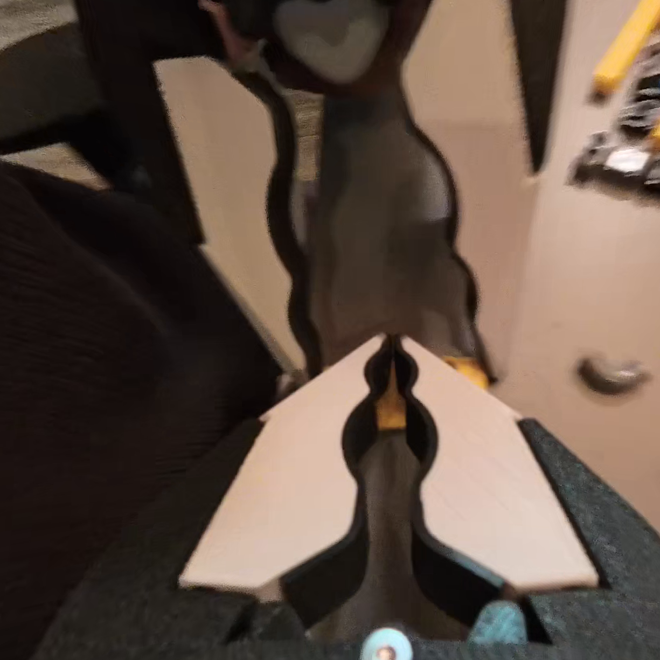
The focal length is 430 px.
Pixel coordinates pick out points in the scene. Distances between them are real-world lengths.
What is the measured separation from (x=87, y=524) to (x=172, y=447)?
4.5cm

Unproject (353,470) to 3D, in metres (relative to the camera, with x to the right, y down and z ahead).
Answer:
(0.005, 0.027, 0.081)

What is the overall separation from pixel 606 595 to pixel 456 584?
0.02 meters

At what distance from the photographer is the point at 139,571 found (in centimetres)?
6.7

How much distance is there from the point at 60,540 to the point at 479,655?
6.95 inches

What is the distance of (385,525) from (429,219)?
115 millimetres

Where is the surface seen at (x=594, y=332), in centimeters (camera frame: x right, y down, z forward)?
(9.1, 0.1, 13.7)

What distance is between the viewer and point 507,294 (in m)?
0.12

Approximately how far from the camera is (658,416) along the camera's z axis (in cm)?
12.2

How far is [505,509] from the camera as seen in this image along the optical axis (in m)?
0.07

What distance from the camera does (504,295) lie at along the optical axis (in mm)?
119

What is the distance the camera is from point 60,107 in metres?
0.37

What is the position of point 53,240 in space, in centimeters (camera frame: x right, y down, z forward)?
(-11.2, -3.5, 20.9)

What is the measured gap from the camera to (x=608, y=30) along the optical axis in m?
0.17

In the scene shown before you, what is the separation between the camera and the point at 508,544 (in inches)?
2.44

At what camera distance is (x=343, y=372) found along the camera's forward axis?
11.3 centimetres

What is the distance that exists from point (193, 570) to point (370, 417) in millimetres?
48

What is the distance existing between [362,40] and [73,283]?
15.5 cm
